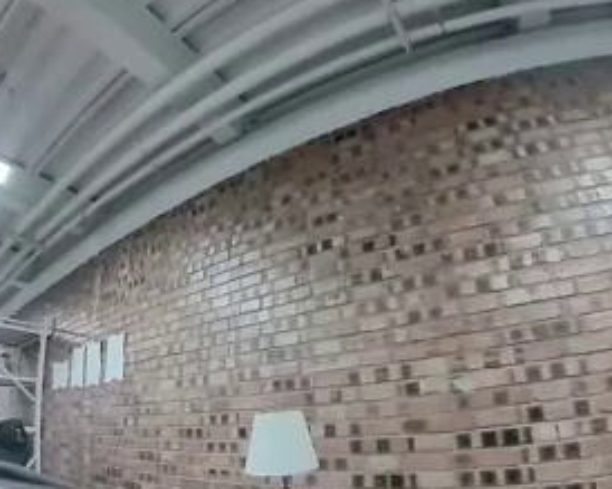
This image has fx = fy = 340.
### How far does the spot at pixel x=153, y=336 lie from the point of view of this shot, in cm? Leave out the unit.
166.3

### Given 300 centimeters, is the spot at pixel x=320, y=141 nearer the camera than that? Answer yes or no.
yes

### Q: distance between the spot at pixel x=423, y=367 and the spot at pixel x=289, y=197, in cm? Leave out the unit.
92.3

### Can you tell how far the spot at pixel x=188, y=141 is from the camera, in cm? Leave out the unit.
175.6

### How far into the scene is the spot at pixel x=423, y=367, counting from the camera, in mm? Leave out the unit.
957

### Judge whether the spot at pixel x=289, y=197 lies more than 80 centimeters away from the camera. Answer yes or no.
yes

